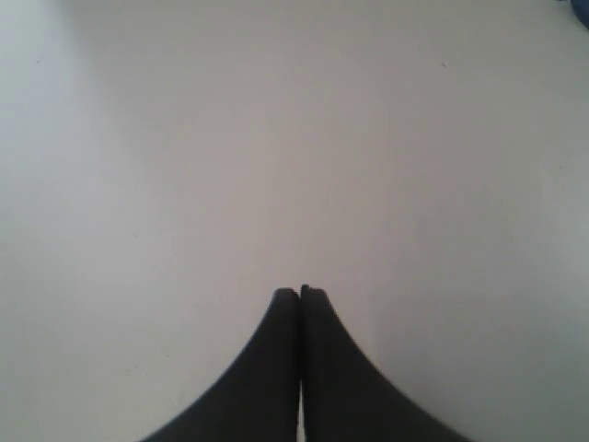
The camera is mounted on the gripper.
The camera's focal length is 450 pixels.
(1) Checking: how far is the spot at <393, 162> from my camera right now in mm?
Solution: 304 mm.
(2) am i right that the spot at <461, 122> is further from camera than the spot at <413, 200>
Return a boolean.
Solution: True
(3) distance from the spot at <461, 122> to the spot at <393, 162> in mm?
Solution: 66 mm.
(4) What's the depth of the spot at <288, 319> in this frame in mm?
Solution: 96 mm.
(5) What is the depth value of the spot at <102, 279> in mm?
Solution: 255 mm.
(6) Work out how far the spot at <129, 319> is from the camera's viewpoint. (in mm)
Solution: 236 mm.
